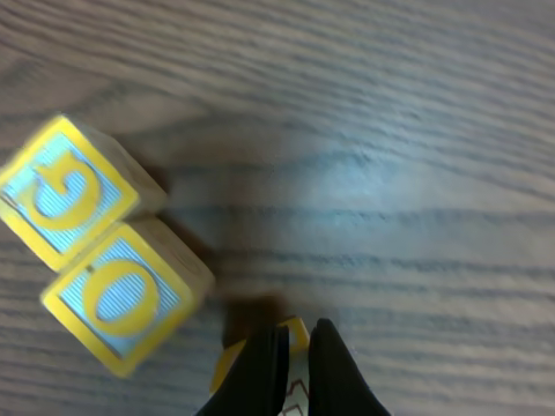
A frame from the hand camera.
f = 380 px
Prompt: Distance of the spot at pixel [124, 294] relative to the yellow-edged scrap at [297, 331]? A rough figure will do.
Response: 5 centimetres.

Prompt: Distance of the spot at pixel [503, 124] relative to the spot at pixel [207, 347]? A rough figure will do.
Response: 13 centimetres.

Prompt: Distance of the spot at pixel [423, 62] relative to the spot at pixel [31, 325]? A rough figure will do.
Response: 16 centimetres.

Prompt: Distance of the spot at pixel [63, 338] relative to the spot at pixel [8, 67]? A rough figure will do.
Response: 9 centimetres.

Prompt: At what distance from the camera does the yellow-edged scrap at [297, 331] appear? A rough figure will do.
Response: 12 centimetres.

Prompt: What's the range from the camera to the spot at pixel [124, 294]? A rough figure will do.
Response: 10 centimetres.

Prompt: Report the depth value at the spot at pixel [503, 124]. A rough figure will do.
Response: 13 centimetres.

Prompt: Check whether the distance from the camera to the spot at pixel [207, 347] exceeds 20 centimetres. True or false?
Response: False.

